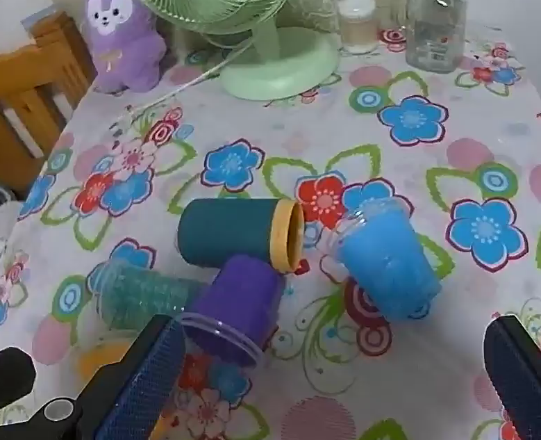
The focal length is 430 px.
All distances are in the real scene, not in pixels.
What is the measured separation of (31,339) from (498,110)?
2.021 feet

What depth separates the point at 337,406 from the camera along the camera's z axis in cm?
31.1

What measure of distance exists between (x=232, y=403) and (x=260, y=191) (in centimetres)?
22.6

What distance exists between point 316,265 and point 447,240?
0.126m

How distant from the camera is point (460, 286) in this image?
344 millimetres

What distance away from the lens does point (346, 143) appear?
18.90 inches

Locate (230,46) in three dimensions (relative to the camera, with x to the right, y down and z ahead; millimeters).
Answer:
(-72, -280, 654)

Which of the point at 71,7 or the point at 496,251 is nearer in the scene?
the point at 496,251

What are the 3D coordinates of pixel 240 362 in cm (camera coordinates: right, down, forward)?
(-2.7, 11.9, 34.6)

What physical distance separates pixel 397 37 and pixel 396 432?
0.556 meters

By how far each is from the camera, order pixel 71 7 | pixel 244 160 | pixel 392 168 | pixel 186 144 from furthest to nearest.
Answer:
pixel 71 7, pixel 186 144, pixel 244 160, pixel 392 168

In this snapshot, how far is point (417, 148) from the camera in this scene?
0.453 m

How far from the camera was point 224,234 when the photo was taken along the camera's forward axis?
14.68 inches

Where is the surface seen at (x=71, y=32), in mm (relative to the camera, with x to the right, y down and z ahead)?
(-368, -325, 653)

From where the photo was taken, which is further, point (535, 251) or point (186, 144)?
point (186, 144)

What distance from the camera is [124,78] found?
0.634 metres

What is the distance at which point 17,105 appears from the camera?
783 millimetres

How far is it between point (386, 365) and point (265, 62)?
440mm

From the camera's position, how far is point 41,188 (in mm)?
564

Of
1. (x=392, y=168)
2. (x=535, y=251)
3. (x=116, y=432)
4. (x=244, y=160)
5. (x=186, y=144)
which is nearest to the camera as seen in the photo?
(x=116, y=432)

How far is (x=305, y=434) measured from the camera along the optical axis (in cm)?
30.4

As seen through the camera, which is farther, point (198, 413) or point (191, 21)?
point (191, 21)

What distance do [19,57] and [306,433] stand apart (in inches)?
30.90
